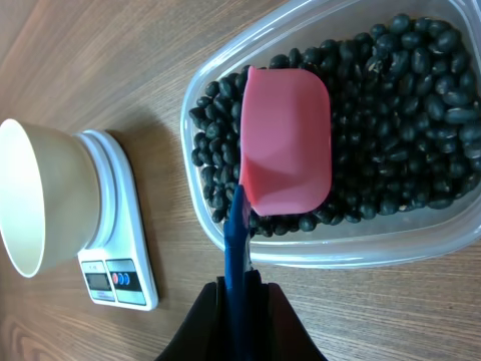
**Starting at the middle of the photo, does the path to the scale at pixel column 113, row 256 head towards or away from the right border?**
away from

**If a crop mistakenly cut the scale at pixel column 113, row 256 out of the photo, which half was removed, right or left?**
left

